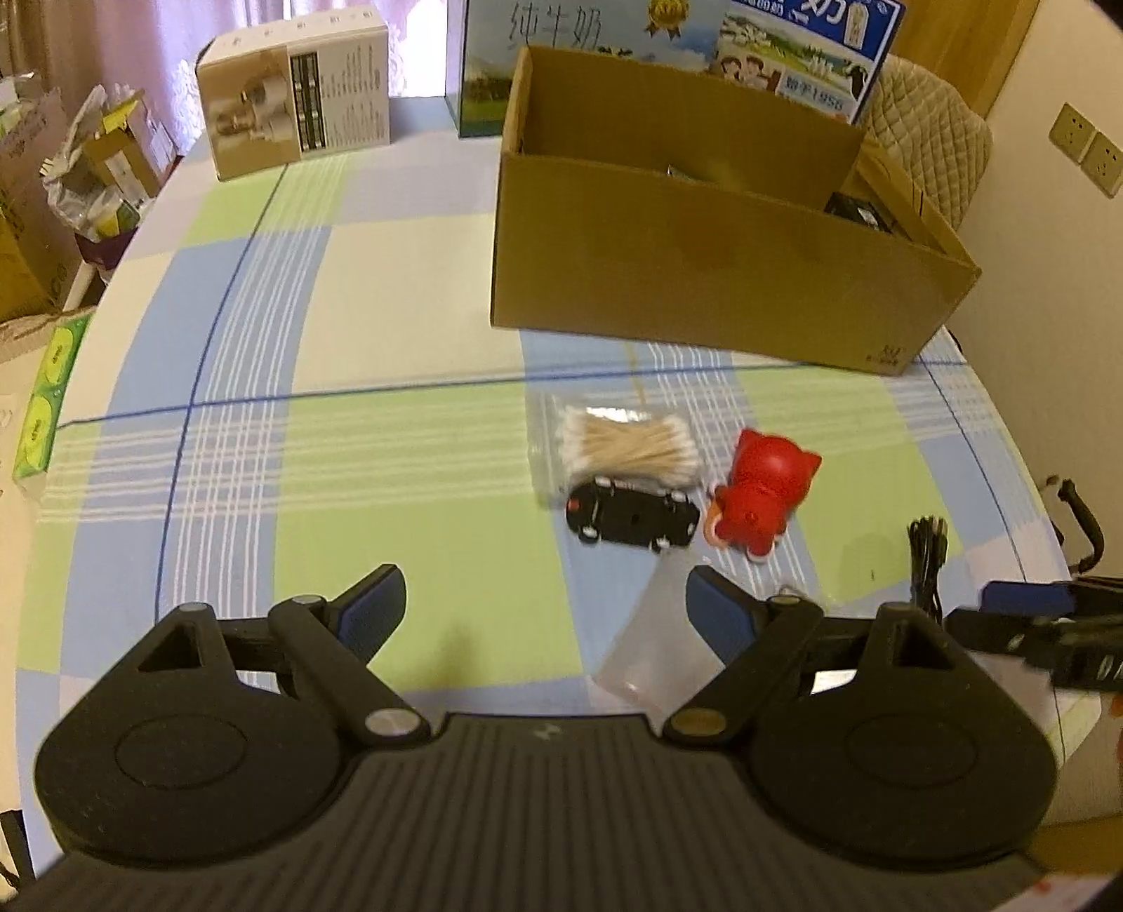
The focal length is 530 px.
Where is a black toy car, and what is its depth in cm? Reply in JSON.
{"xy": [632, 515], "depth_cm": 25.6}
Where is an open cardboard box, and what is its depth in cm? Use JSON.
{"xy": [702, 280], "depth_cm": 28.8}
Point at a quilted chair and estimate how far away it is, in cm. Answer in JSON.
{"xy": [926, 126], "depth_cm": 54.3}
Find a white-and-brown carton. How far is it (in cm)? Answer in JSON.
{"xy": [295, 133], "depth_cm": 38.6}
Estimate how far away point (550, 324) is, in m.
0.326
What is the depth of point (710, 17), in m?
0.382
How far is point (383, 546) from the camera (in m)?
0.247
